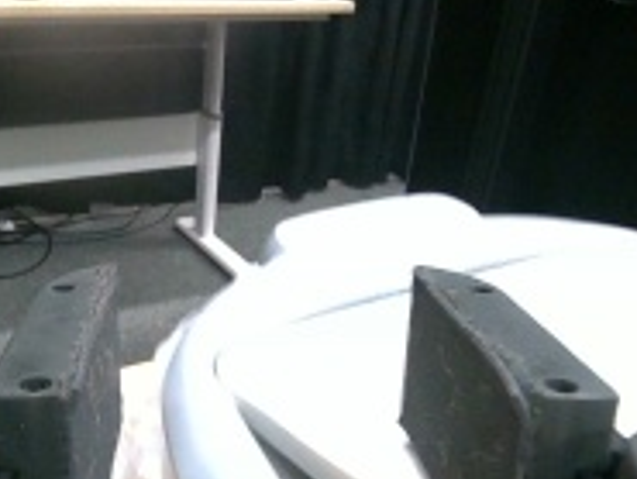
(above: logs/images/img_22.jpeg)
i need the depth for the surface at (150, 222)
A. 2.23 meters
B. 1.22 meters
A
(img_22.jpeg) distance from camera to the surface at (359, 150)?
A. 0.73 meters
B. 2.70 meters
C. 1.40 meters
B
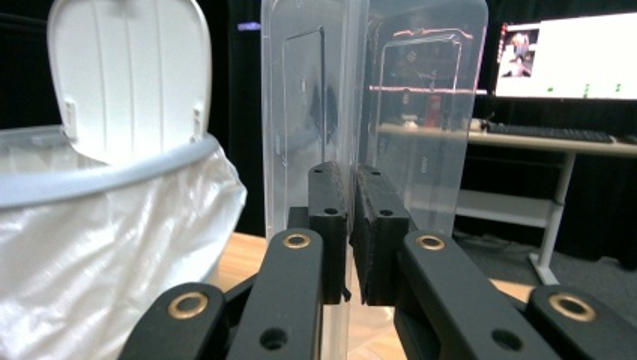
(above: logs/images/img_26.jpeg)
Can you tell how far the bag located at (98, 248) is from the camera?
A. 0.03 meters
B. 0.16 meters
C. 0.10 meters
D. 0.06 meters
B
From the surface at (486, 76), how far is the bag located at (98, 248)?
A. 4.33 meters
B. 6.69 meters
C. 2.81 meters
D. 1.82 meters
D
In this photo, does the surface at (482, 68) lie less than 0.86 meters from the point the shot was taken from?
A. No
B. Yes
A
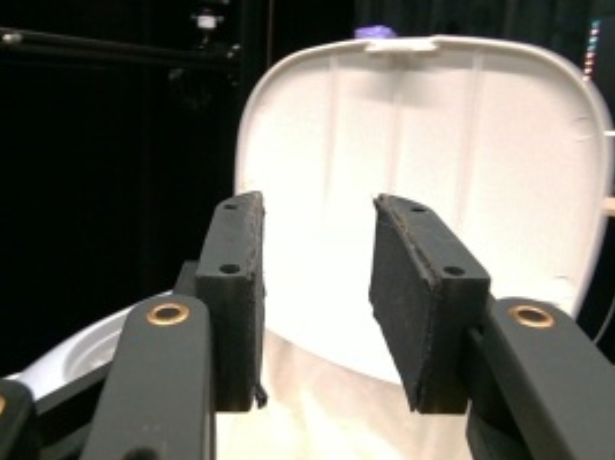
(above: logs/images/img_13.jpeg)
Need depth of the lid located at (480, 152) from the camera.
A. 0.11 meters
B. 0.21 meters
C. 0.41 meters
B
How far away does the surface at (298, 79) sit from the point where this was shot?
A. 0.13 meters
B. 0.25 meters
B
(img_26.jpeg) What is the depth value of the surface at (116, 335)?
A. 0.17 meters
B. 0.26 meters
A
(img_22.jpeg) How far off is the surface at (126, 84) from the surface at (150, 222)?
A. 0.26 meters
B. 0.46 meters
B
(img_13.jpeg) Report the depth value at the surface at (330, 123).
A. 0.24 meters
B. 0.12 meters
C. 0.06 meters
A
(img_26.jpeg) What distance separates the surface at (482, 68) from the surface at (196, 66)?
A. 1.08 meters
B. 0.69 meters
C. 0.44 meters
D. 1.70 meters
D
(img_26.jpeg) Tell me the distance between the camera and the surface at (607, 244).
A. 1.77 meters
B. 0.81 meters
A
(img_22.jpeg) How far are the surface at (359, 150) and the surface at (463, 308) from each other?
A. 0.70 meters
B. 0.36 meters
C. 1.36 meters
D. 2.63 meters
D
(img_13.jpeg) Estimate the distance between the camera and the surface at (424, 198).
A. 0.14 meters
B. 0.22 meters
B
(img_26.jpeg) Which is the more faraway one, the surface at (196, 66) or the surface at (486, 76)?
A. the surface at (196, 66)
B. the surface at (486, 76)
B
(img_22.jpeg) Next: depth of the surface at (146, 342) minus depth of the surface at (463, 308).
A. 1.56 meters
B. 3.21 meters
A
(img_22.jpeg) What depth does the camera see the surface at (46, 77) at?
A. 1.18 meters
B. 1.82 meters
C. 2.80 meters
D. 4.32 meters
B
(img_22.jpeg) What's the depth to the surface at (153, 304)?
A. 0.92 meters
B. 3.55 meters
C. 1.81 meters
C
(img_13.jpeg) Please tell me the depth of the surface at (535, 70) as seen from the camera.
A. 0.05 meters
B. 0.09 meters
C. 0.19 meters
C
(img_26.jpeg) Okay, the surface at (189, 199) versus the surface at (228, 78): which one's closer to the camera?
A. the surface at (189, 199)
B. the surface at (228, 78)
A
